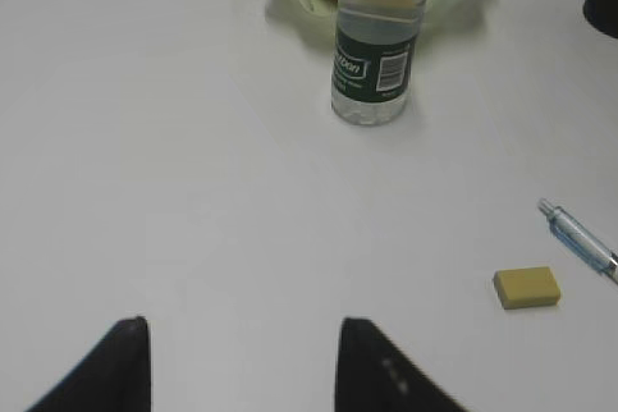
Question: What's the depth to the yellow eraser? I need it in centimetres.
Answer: 37.9

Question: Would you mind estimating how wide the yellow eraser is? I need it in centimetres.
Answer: 2.2

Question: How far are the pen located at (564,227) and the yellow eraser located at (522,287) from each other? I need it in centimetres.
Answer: 6.1

